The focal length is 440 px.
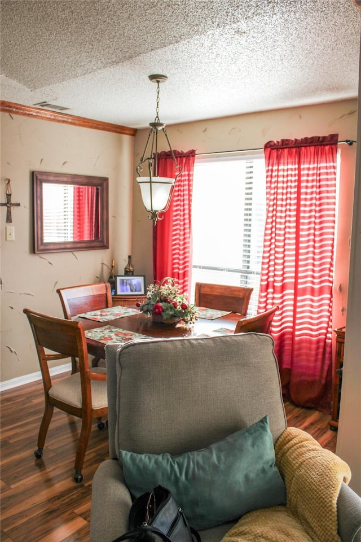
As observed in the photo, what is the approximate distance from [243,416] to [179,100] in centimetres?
266

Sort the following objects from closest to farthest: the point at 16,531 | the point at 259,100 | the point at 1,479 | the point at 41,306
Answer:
1. the point at 16,531
2. the point at 1,479
3. the point at 259,100
4. the point at 41,306

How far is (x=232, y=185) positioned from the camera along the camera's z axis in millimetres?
4160

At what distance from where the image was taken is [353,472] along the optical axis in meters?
2.16

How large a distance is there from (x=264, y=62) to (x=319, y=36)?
0.46 m

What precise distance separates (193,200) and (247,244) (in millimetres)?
746

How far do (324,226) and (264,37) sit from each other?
5.37 feet

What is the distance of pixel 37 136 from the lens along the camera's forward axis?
3.96m

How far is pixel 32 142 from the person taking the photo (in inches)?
155

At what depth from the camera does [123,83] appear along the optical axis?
10.0 feet

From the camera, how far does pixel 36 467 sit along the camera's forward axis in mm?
2678

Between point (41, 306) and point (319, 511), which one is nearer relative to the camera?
point (319, 511)

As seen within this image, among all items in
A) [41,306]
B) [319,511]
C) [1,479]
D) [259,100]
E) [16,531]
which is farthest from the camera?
[41,306]

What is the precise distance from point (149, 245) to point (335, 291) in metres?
2.07

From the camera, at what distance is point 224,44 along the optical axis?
228 centimetres

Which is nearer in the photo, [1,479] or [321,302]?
[1,479]

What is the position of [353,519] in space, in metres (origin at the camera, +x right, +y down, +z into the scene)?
(0.51, 0.73, 1.30)

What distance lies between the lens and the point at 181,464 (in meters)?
1.46

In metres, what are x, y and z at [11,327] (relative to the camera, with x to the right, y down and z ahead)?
(-1.49, 0.49, 3.89)

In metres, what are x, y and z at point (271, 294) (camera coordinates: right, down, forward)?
(0.77, 0.20, 3.76)

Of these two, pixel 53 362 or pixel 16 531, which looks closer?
pixel 16 531

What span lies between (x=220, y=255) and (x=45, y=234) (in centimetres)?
167

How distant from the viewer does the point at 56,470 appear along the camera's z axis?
8.70 feet
